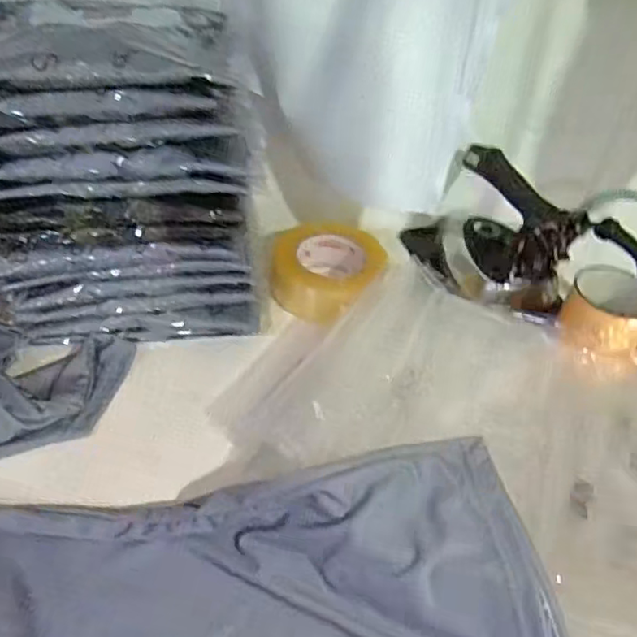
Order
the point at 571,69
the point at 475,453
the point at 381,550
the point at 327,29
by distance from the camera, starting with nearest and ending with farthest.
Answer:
1. the point at 381,550
2. the point at 475,453
3. the point at 327,29
4. the point at 571,69

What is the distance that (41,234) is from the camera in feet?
1.685

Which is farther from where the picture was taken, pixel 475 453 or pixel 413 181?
pixel 413 181

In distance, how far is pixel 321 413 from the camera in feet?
1.578

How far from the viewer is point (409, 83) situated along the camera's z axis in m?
0.565

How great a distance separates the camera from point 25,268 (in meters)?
0.534

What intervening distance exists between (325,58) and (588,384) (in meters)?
0.391

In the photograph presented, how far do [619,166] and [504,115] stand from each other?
0.684ft

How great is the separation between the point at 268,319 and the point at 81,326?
0.614ft

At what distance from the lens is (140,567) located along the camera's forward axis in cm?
44.6

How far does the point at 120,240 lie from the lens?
532 millimetres

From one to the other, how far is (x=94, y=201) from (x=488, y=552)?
0.413 metres

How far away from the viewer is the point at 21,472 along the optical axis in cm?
50.7

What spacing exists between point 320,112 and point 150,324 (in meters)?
0.270

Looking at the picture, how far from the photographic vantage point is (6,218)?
49.8 centimetres

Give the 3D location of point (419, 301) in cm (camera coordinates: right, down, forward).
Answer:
(10.1, -1.7, 59.8)

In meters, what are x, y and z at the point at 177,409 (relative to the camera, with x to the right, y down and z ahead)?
(-0.132, 0.086, 0.563)

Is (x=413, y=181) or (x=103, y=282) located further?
(x=413, y=181)

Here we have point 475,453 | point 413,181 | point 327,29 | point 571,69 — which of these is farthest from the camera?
point 571,69

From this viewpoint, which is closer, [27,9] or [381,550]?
[381,550]

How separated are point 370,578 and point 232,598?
0.100m

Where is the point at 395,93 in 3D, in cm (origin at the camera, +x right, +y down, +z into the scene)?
(7.3, -21.5, 57.3)

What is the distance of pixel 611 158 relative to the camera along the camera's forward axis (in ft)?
2.621
